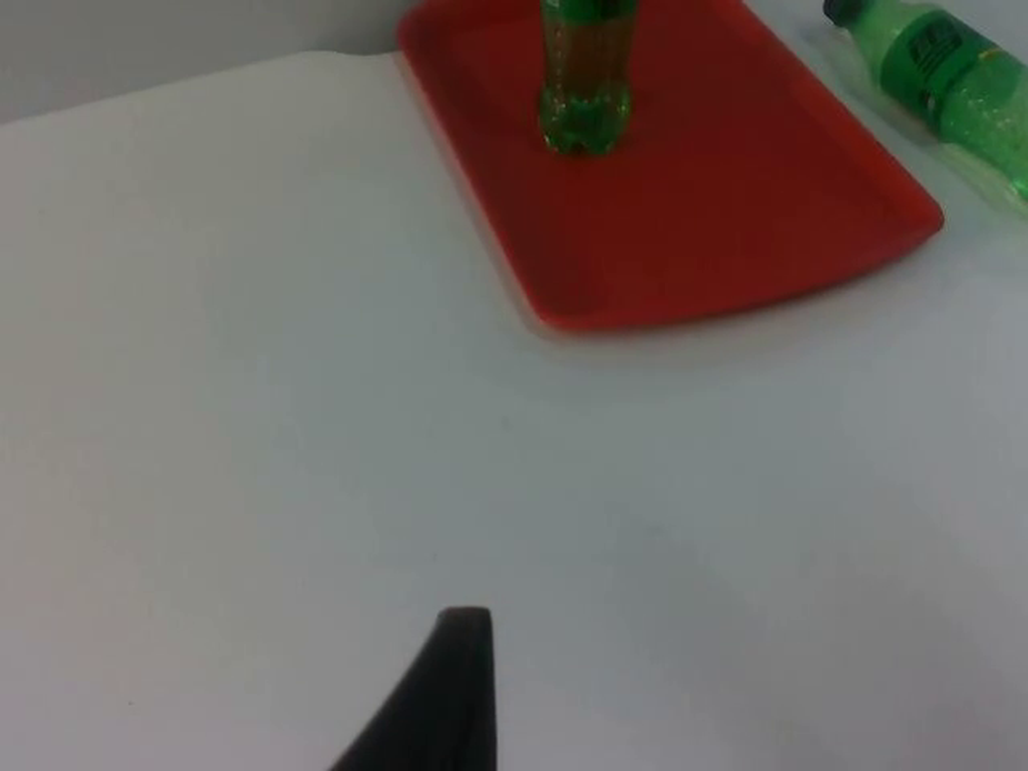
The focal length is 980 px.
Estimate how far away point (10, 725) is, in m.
0.40
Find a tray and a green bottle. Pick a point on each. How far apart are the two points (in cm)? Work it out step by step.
Tray: at (747, 193), depth ≈ 61.7 cm
Green bottle: at (943, 71), depth ≈ 62.4 cm
Offset across the image ≈ 14.6 cm
Depth offset = 62.4 - 61.7 = 0.7 cm
Straight-line distance = √(offset across the image² + depth offset²) = √(14.6² + 0.7²) = 14.6 cm
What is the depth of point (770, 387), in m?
0.52
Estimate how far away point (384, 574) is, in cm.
44.7
